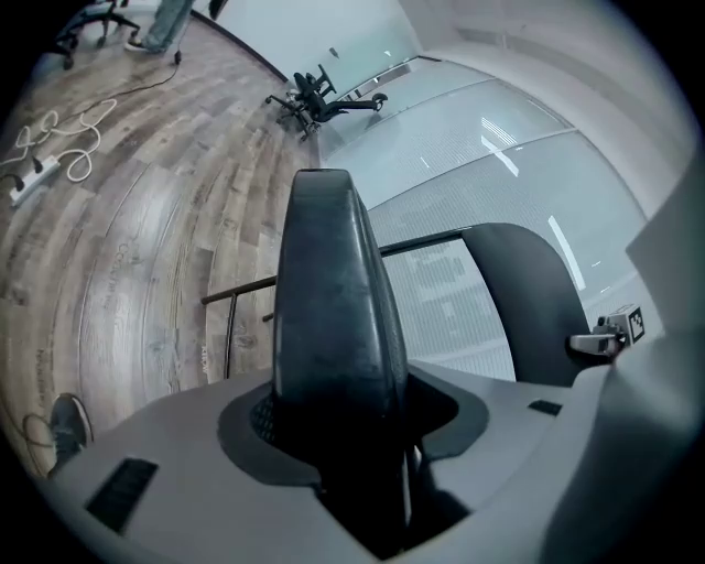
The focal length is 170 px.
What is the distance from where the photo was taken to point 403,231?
1087mm

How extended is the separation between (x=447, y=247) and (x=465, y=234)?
2.444 ft

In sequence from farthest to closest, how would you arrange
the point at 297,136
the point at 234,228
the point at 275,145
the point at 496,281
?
1. the point at 297,136
2. the point at 275,145
3. the point at 234,228
4. the point at 496,281

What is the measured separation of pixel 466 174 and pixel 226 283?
1511mm

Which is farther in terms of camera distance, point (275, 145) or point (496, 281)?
point (275, 145)

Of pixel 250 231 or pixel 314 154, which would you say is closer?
pixel 250 231

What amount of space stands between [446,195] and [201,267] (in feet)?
4.524

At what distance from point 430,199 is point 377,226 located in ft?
1.390

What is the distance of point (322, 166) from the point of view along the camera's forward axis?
1.797 metres

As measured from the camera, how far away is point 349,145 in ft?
5.333

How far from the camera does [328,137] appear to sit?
1.952 m

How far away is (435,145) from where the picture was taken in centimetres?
105.1

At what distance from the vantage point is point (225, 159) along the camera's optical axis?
66.9 cm

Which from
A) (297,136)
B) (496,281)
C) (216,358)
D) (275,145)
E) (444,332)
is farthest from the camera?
(297,136)

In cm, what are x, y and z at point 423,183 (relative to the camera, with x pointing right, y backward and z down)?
(50.6, -105.8, -73.0)

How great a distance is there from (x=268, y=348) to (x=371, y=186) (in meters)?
1.393

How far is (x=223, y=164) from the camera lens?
654 mm

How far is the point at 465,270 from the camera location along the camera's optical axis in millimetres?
835

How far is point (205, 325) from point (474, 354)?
1.189m

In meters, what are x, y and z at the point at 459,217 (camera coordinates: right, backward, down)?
(0.656, -0.893, -0.408)

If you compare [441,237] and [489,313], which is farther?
[489,313]

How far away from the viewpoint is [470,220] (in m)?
0.853

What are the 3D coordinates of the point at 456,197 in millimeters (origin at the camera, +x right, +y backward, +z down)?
(669, -918, -560)
